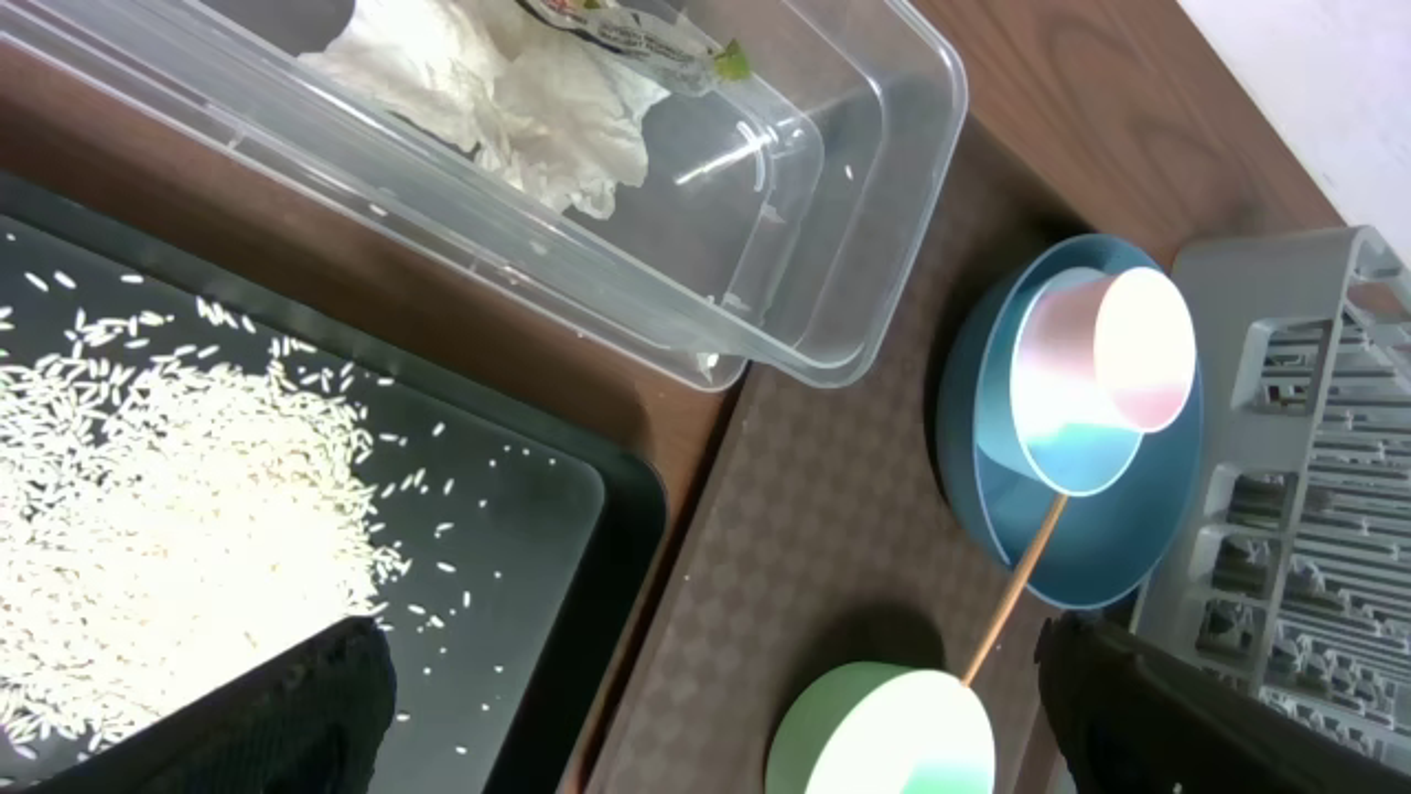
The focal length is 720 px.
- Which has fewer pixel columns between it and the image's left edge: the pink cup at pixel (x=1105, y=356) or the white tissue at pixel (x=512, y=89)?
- The white tissue.
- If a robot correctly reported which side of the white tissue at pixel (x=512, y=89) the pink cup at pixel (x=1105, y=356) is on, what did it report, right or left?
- Right.
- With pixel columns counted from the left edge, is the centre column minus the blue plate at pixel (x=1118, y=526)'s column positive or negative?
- Negative.
